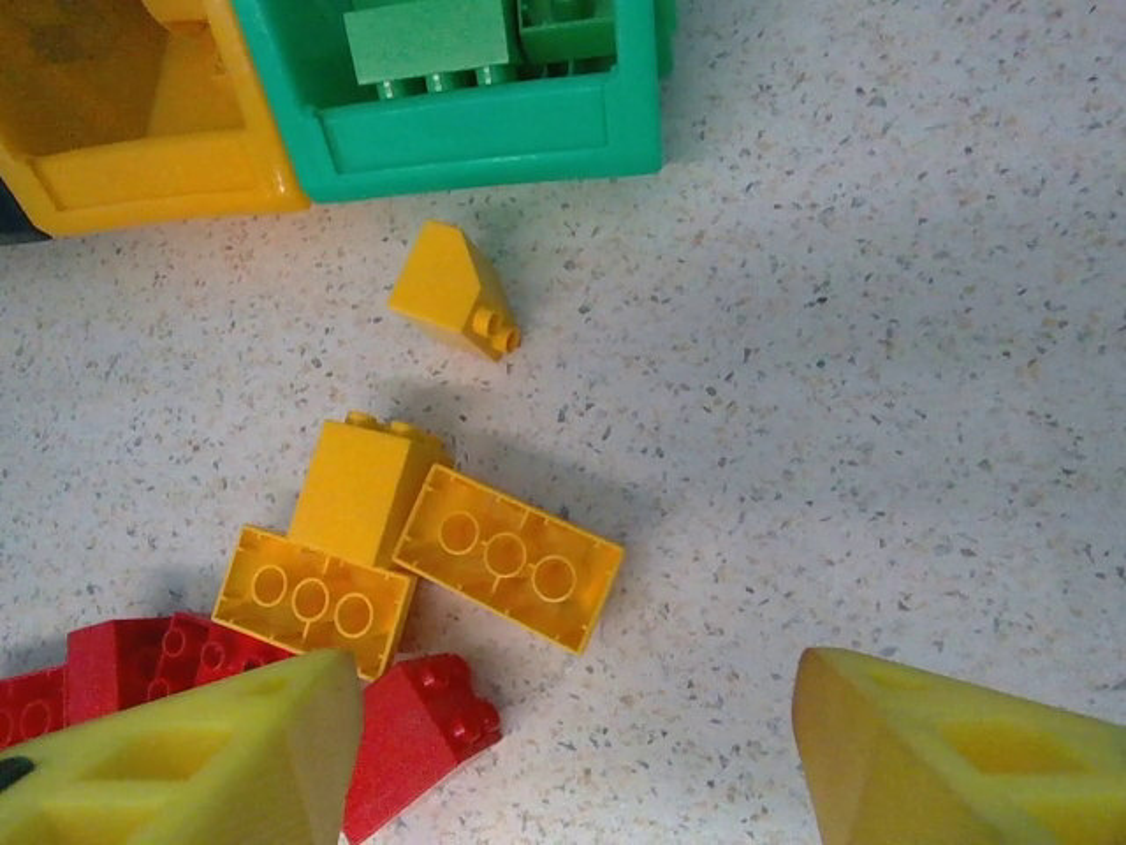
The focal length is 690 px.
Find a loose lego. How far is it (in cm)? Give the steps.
Position in the image: (507, 555)
Opposite edges: (410, 514), (606, 603)
Apparent size = √((606 − 410)² + (603 − 514)²) = 215 px
True size ≈ 6.4 cm
Distance = focal length × true size / apparent size = 690 × 6.4 / 215 = 20.5 cm
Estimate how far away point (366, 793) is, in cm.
18.2
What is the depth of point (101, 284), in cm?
29.5
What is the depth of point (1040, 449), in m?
0.185
